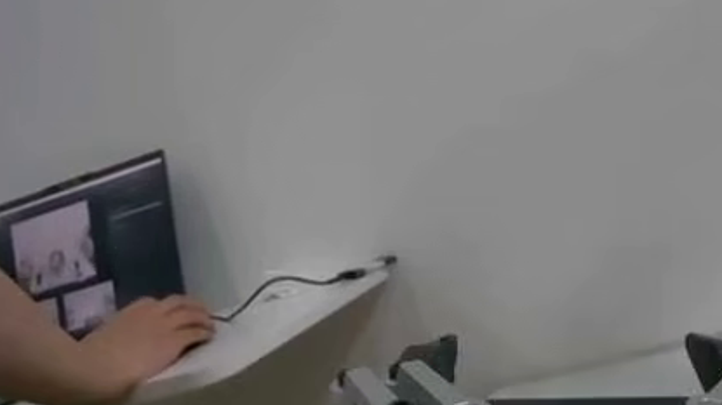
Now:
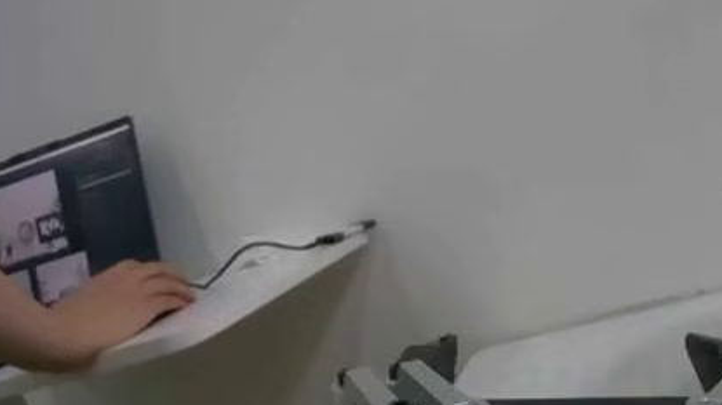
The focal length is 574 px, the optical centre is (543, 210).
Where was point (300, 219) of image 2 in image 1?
[321, 254]
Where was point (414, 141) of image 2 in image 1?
[438, 179]
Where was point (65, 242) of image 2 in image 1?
[93, 271]
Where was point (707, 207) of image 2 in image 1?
out of view
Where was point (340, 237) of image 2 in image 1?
[361, 272]
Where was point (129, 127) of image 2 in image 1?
[161, 161]
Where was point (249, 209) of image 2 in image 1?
[273, 242]
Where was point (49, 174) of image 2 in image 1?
[82, 205]
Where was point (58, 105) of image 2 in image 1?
[95, 138]
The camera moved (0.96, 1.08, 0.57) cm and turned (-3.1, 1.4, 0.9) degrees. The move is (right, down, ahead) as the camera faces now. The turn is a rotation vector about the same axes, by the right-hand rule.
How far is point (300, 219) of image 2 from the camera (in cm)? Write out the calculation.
Match in image 1: (321, 254)
Lens distortion: small
Corrected for the turn = (321, 254) rotated by (3.1, -1.4, -0.9) degrees = (306, 227)
Parallax in y = 227 - 219 = 8 px, too small to triangulate
Estimated depth ≈ 83.7 cm
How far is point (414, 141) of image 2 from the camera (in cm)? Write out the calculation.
Match in image 1: (438, 179)
Lens distortion: small
Corrected for the turn = (438, 179) rotated by (3.1, -1.4, -0.9) degrees = (422, 149)
Parallax in x = 422 - 414 = 8 px, too small to triangulate
Estimated depth ≈ 78.2 cm
